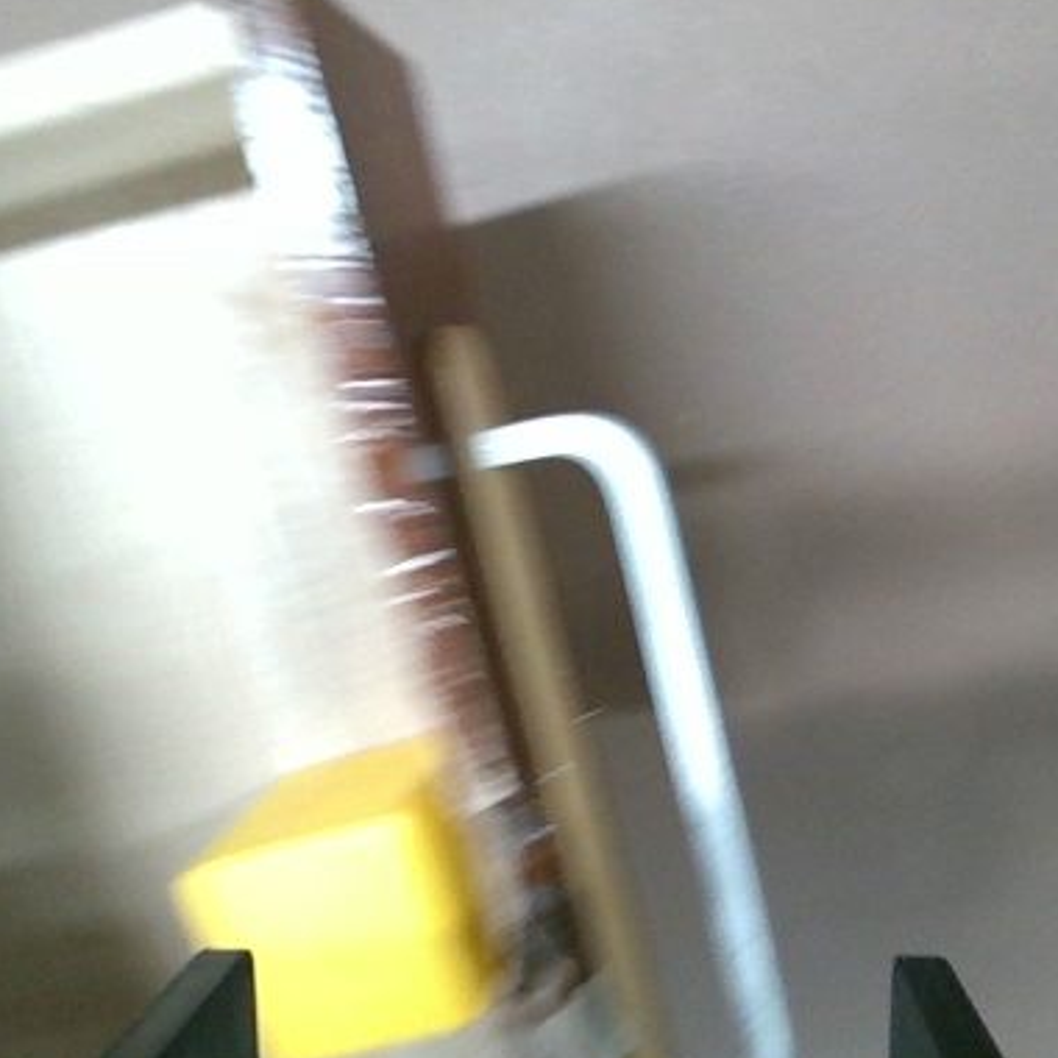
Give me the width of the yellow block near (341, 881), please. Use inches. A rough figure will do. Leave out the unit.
2
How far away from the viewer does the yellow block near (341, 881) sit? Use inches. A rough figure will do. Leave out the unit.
9
